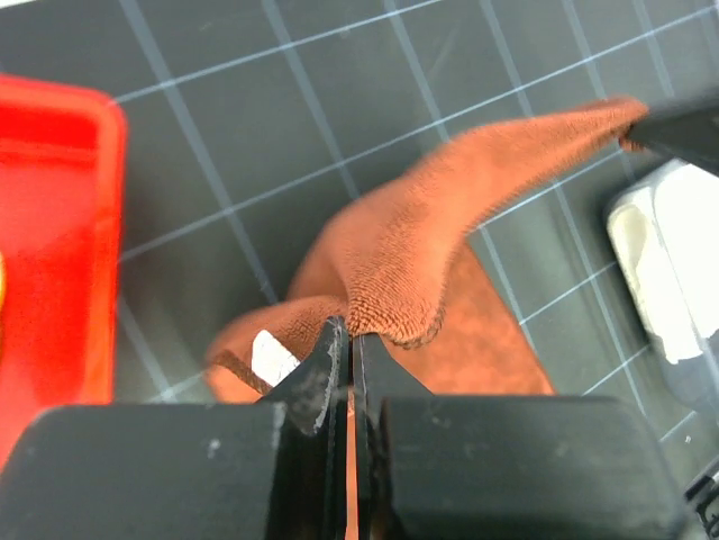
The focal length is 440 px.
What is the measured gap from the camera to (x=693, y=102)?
218 mm

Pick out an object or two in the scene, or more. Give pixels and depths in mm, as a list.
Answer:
- cloth (427, 249): 149 mm

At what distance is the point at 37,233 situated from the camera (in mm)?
312

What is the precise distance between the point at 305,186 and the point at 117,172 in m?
0.152

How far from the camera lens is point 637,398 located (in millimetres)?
500

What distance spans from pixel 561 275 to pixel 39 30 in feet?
1.648

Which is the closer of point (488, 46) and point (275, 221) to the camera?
point (275, 221)

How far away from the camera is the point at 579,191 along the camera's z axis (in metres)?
0.477

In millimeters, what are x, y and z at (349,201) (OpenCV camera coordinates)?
(-9, -62, 391)

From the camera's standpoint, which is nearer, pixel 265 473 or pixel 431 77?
pixel 265 473

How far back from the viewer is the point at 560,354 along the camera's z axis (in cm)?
46.4

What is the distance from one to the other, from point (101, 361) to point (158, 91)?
0.211 meters

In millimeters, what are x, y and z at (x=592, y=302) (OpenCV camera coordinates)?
(254, 32, 480)

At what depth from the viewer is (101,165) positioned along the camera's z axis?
10.25 inches

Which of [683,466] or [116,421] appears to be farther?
[683,466]

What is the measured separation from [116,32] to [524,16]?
0.389m

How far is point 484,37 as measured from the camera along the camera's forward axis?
1.449 feet

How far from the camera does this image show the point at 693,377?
18.78 inches
